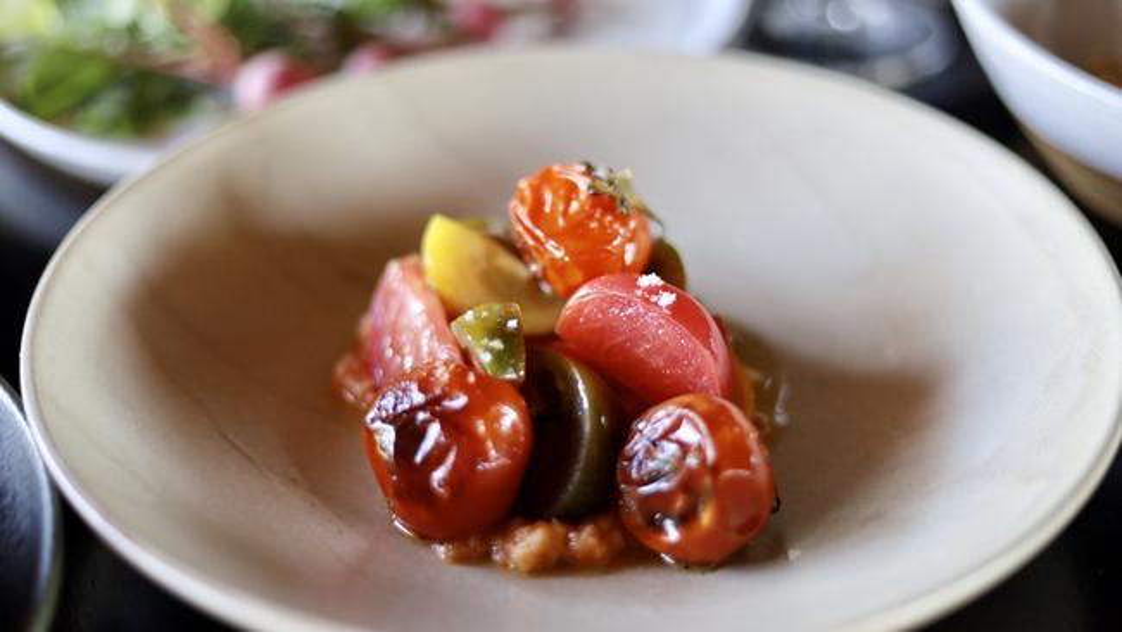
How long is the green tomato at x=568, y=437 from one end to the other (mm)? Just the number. 29
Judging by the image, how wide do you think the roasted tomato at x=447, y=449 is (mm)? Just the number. 28
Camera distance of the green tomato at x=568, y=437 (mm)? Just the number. 355
